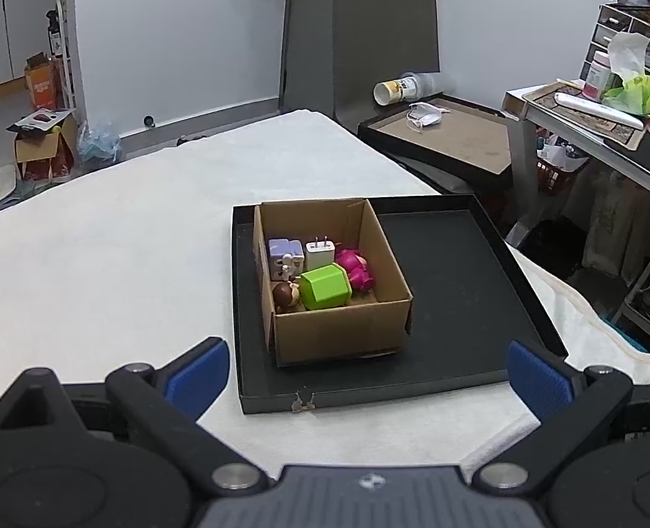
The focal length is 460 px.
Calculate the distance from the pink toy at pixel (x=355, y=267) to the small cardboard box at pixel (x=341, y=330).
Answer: Around 0.131 meters, point to point.
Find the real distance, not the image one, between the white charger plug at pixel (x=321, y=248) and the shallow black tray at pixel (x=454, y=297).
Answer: I'd say 0.204 meters.
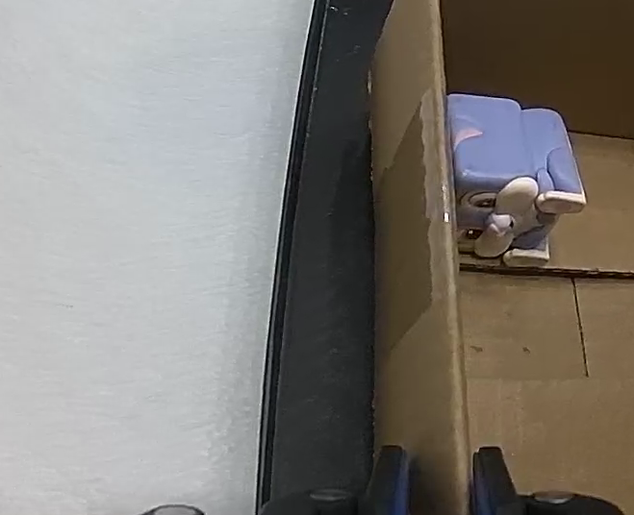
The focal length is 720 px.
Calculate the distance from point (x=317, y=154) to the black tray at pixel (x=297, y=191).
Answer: Around 0.034 meters, point to point.
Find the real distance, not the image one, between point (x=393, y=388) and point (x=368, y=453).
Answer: I'd say 0.062 meters.
